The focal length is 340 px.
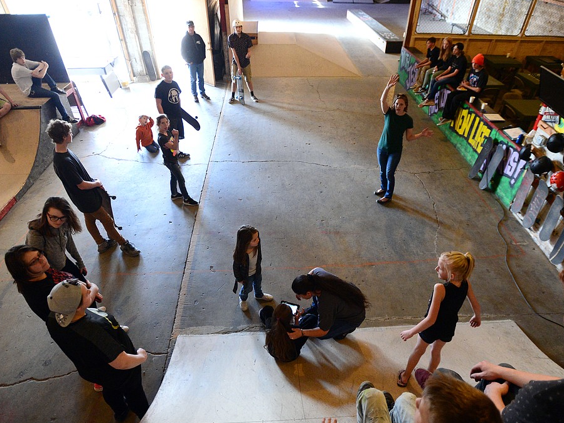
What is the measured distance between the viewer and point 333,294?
2881mm

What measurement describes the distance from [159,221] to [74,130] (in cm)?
418

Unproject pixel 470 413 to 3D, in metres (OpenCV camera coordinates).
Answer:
(0.69, 0.74, 1.18)

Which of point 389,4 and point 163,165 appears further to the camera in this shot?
point 389,4

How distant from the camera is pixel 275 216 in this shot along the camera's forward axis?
5566 mm

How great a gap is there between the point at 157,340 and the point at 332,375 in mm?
1999

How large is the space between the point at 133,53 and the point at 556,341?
11.9 meters

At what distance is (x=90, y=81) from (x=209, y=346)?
10.6m

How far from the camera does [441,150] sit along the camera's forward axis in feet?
23.8

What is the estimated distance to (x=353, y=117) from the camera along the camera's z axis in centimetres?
851

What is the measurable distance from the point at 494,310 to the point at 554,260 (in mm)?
1449

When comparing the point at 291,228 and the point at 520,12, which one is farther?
the point at 520,12

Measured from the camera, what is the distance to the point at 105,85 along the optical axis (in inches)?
359

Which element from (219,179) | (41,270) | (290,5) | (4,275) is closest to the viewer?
(41,270)

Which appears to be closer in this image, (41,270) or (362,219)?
(41,270)

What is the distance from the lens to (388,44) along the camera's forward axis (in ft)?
41.1

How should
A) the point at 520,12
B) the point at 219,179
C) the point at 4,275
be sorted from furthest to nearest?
the point at 520,12 → the point at 219,179 → the point at 4,275

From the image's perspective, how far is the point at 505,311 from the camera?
4.06 meters

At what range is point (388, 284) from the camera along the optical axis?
4.41 metres

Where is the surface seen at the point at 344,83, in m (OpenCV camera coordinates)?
(1.95, -3.92, 10.37)

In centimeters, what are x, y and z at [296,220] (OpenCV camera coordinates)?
(25, 15, 549)

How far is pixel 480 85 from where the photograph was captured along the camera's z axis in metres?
6.72

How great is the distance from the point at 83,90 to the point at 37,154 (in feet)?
15.3
